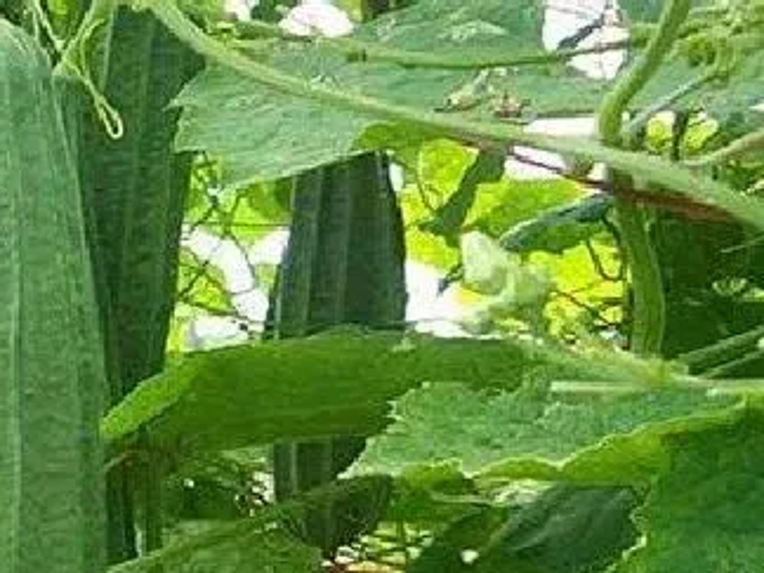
The green leaf at (300,387) and the ridged gourd skin at (135,269) are 0.12 meters apart.
Along its longest axis, the green leaf at (300,387) measures 0.20 meters.
The green leaf at (300,387) lies at roughly 1.85 meters from the camera.
The distance between the lens and the ridged gourd skin at (135,269) is 1.92 meters.
